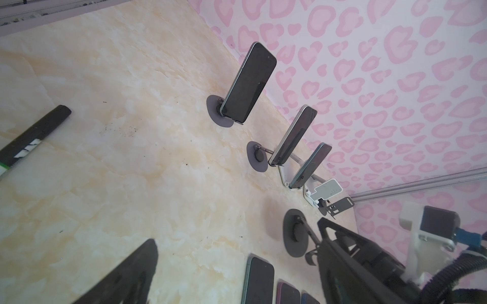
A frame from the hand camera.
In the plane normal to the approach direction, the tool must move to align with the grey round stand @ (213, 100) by 5.9 centimetres to the left and 0.3 centimetres up.
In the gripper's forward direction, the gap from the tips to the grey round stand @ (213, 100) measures 36.5 centimetres.
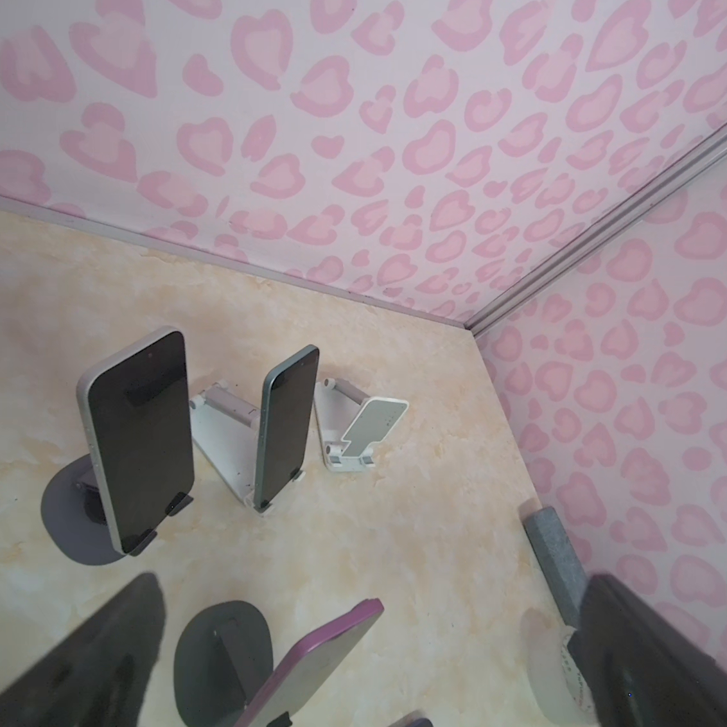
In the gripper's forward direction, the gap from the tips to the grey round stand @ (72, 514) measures 18.1 centimetres.
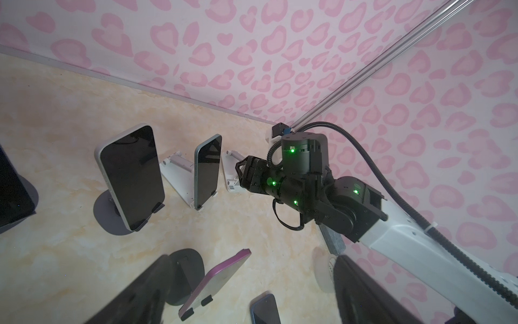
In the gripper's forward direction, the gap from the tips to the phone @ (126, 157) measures 13.4 centimetres.
